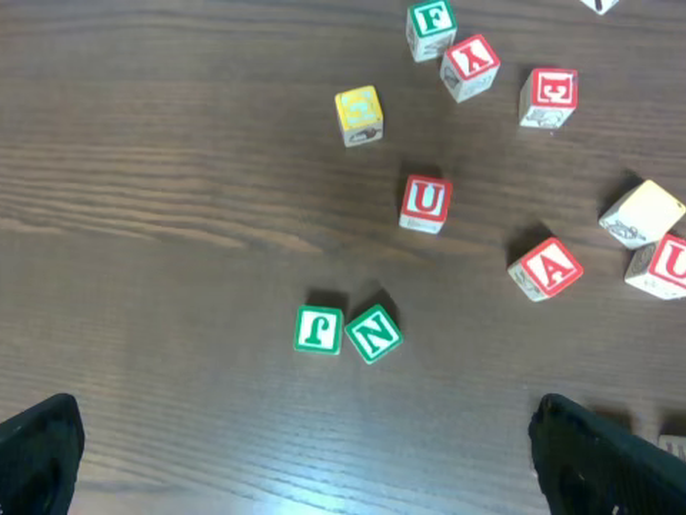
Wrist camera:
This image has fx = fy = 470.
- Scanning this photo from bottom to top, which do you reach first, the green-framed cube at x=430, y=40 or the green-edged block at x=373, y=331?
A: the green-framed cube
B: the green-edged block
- B
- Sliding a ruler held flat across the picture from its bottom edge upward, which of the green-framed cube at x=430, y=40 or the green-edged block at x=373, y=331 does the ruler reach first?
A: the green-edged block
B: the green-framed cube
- A
